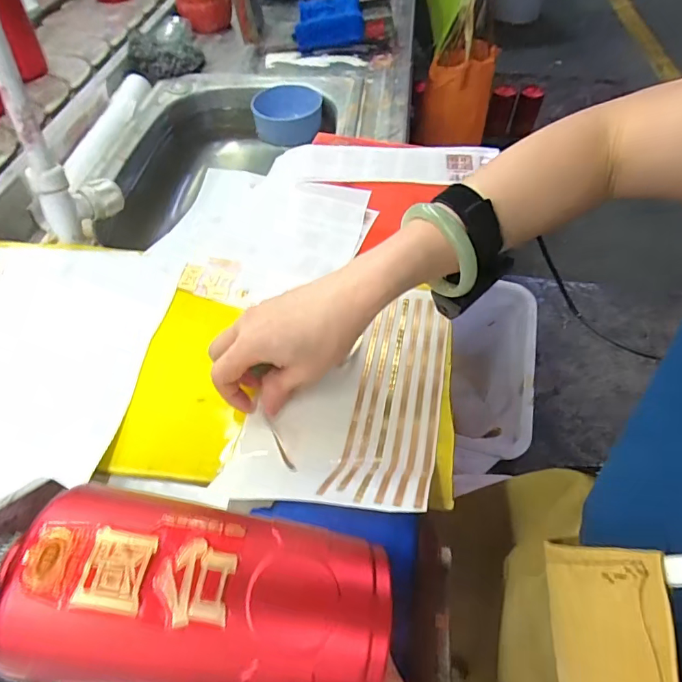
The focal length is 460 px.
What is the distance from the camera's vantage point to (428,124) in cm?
109.2

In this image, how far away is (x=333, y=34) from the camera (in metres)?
0.833

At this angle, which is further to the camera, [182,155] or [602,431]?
[602,431]

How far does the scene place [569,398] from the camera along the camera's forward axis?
1.095 meters

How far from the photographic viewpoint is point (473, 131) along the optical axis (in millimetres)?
1124

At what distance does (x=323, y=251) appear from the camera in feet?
1.626

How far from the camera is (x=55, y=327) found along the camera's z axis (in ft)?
1.639

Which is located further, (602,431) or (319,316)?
(602,431)

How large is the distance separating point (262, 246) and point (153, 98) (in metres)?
0.452

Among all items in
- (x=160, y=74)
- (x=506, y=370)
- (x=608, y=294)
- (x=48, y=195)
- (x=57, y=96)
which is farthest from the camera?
(x=608, y=294)

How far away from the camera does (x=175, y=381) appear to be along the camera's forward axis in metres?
0.411

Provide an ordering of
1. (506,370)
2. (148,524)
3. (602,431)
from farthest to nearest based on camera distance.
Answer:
(506,370) → (602,431) → (148,524)

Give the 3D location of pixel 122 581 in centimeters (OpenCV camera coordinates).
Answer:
(-9.3, 10.2, 19.5)

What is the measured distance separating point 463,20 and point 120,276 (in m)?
0.890

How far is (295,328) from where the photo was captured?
32.5cm

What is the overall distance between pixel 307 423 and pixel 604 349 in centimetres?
104.4

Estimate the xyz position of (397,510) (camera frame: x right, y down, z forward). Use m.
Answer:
(0.034, 0.103, 0.279)

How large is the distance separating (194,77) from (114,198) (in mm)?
396

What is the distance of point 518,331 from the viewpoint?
3.573 feet

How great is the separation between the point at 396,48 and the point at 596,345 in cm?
83.5

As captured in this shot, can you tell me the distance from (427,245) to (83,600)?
27.1cm

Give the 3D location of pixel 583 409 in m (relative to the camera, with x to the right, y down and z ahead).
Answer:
(0.565, 0.161, 1.070)
